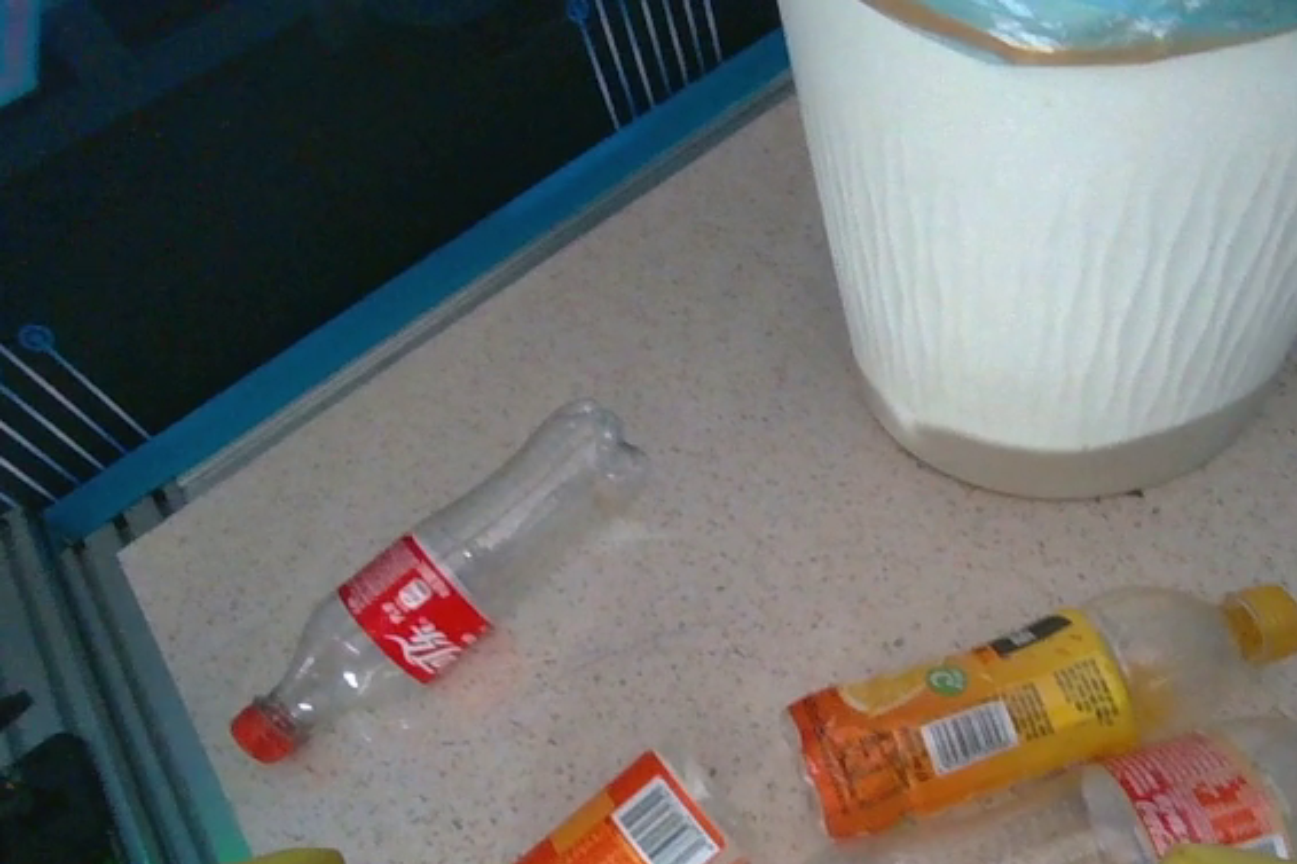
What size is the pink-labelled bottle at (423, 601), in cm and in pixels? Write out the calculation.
Physical span ~ 23.7 cm
Edge pixels: (246, 750), (621, 438)
Span in pixels = sqrt((621 - 246)**2 + (750 - 438)**2) = 488 px
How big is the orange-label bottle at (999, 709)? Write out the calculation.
Physical span ~ 12.1 cm
Edge pixels: (810, 773), (1119, 670)
Span in pixels = sqrt((1119 - 810)**2 + (773 - 670)**2) = 326 px
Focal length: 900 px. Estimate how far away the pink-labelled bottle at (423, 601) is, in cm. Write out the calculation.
Distance from the camera = focal length * physical span / span in pixels = 900 * 23.7 / 488 = 43.7 cm
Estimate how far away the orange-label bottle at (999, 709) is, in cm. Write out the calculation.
Distance from the camera = focal length * physical span / span in pixels = 900 * 12.1 / 326 = 33.4 cm
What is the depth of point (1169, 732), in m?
0.335
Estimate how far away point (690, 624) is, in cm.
45.0
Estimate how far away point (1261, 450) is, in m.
0.440
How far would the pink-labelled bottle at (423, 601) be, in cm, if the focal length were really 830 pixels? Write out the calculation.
Distance from the camera = focal length * physical span / span in pixels = 830 * 23.7 / 488 = 40.3 cm
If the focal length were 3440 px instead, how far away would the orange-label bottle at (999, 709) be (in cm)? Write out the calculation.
Distance from the camera = focal length * physical span / span in pixels = 3440 * 12.1 / 326 = 127.7 cm
